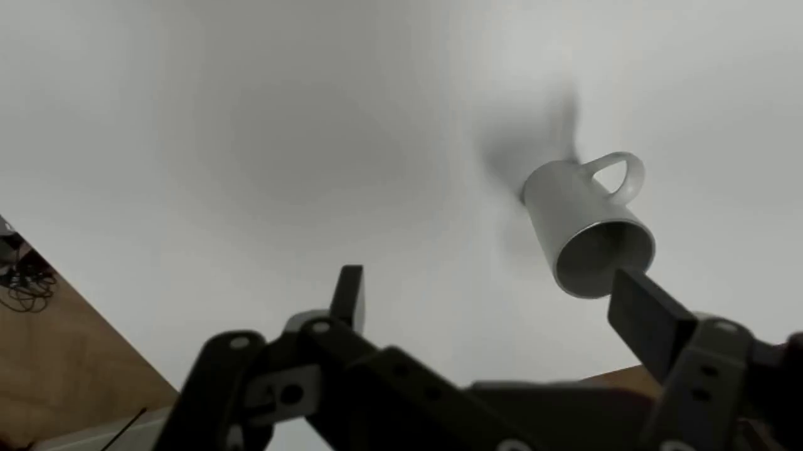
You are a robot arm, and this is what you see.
Prompt: Please state where the mug is relative to the camera as three numbers (x, y, z) in metres, using axes x forward, y right, z down.
Response: (0.438, 0.181, 0.011)

Prompt: Relative to the camera, where is the handle? Axes are x forward, y right, z down; units are metres.
Response: (0.366, 0.179, -0.030)

